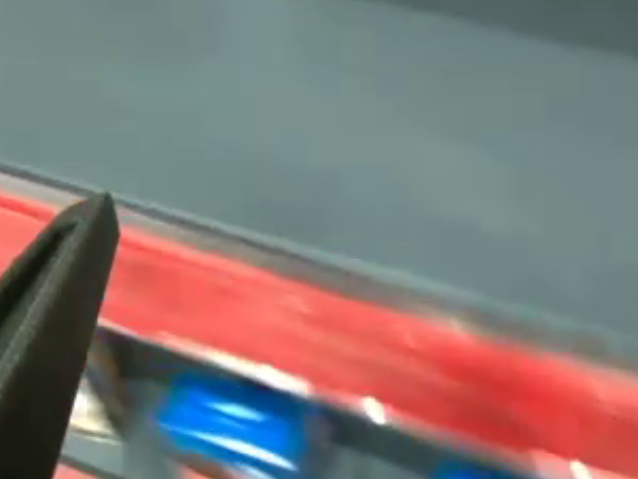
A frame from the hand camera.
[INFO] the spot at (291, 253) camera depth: 9.0 inches
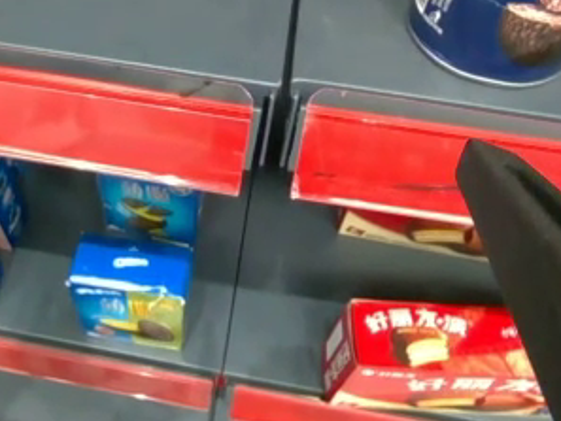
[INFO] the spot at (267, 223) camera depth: 25.4 inches
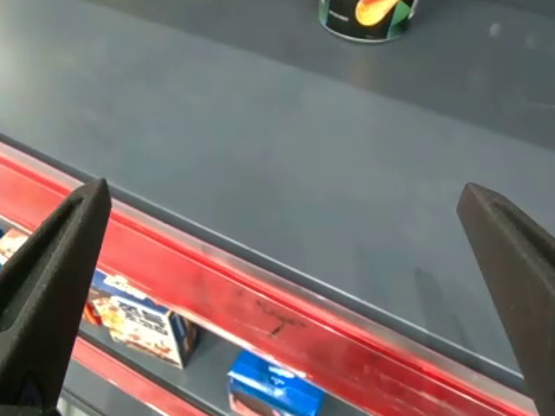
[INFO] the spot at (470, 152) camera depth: 10.5 inches
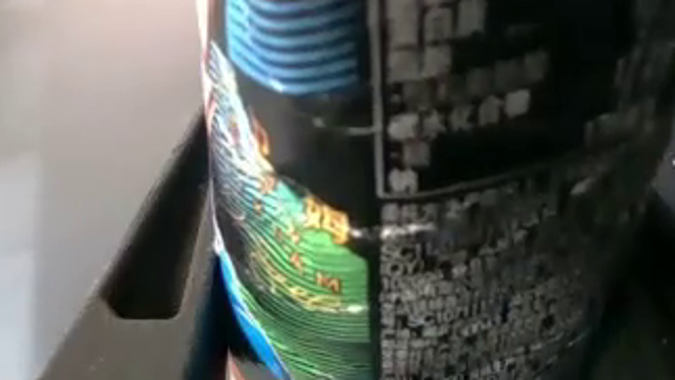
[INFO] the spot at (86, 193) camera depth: 7.2 inches
